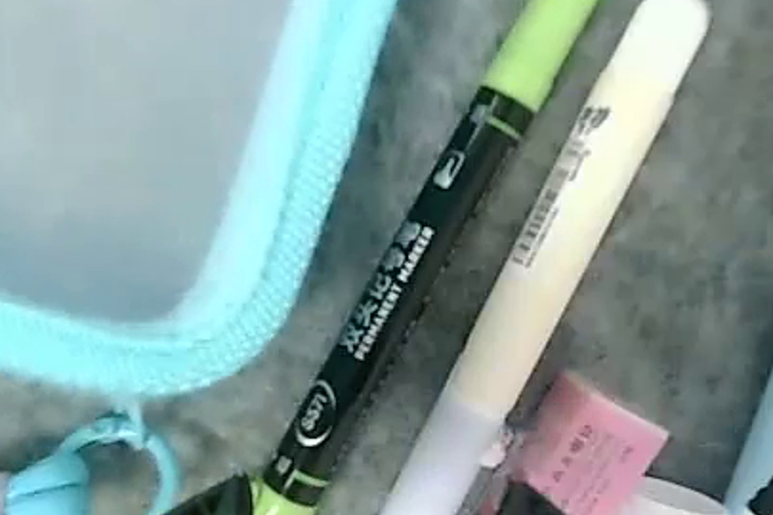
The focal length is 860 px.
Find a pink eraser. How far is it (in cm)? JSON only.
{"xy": [586, 456], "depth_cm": 14.3}
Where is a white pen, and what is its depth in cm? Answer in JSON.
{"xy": [628, 103], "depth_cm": 13.9}
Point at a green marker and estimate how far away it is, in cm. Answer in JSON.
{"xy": [535, 48], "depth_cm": 13.8}
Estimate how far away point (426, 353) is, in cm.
15.4
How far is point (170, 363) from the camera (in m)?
0.125
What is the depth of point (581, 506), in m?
0.145
